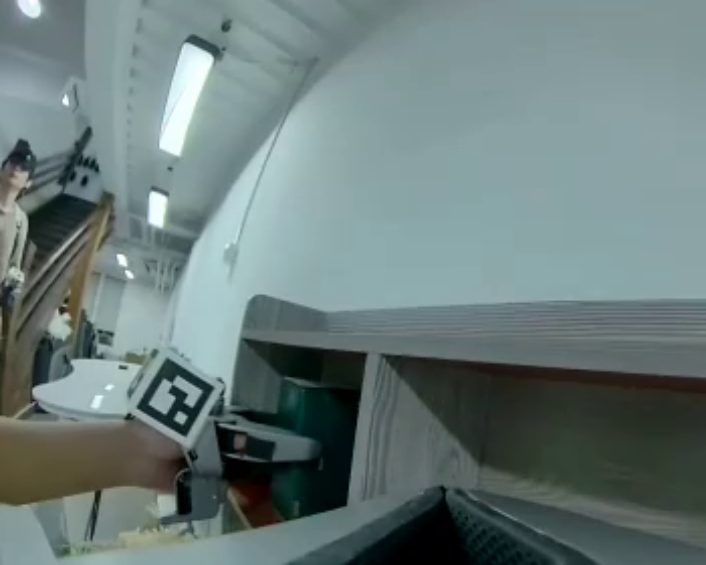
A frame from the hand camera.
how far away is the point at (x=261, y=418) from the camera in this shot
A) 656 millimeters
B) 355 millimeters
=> B
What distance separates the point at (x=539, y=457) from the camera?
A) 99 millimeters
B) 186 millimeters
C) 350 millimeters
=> B
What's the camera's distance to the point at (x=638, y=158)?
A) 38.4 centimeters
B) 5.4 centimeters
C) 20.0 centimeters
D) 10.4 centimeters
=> C
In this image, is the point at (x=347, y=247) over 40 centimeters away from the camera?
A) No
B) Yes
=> B
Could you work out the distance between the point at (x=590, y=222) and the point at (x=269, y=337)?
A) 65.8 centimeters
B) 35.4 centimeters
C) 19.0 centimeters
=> B
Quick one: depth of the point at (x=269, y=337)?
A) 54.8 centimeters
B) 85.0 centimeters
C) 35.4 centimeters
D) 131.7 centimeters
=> C
